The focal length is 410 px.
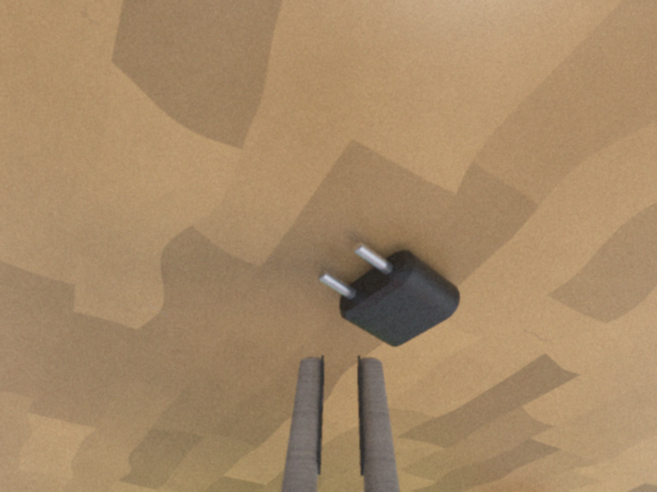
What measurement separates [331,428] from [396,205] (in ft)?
0.58

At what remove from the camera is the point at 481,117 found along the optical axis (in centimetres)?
12.0

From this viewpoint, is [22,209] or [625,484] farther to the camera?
[625,484]

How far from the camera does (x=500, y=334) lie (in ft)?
0.62

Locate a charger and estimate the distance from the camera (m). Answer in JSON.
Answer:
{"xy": [394, 296], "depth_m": 0.147}

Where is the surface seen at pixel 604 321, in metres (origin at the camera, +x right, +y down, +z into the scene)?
(0.123, 0.034, 0.182)

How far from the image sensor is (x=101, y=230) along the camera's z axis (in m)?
0.15

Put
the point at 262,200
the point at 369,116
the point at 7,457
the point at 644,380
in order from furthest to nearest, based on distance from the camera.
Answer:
the point at 7,457
the point at 644,380
the point at 262,200
the point at 369,116

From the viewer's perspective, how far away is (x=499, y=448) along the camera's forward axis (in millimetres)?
274

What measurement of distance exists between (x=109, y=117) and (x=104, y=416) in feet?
0.68

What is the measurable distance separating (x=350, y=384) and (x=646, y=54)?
0.18m

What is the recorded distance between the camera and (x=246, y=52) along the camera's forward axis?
109 millimetres

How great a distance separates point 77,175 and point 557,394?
0.826 feet

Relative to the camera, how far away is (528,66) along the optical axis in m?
0.11

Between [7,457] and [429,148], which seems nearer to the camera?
[429,148]

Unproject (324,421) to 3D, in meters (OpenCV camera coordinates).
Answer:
(-0.002, 0.109, 0.251)

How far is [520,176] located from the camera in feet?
0.44

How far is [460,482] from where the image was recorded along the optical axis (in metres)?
0.32
